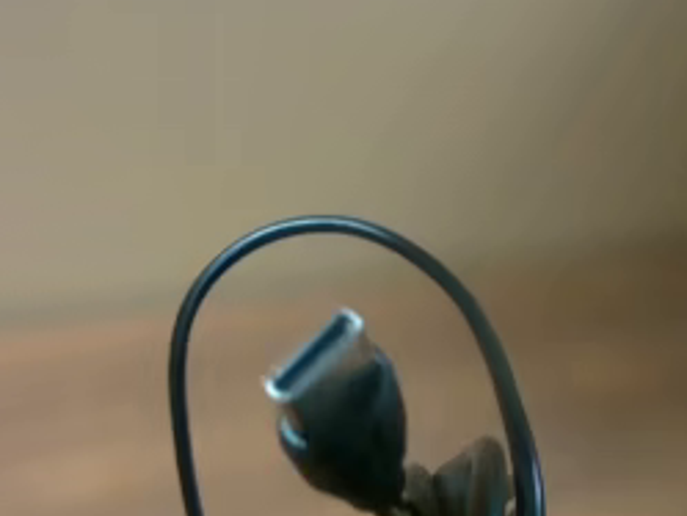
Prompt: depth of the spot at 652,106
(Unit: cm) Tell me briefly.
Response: From the viewpoint of this photo, the spot at 652,106 is 89.1 centimeters away.

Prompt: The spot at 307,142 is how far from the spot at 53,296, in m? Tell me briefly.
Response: Measured in 3D, the distance from the spot at 53,296 to the spot at 307,142 is 0.229 meters.

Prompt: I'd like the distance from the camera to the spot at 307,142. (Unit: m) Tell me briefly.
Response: The spot at 307,142 has a depth from the camera of 0.748 meters.

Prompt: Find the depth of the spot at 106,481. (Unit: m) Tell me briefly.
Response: The spot at 106,481 is at a depth of 0.599 meters.

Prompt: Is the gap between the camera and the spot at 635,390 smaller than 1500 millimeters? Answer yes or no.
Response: yes

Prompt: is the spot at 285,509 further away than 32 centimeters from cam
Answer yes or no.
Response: yes

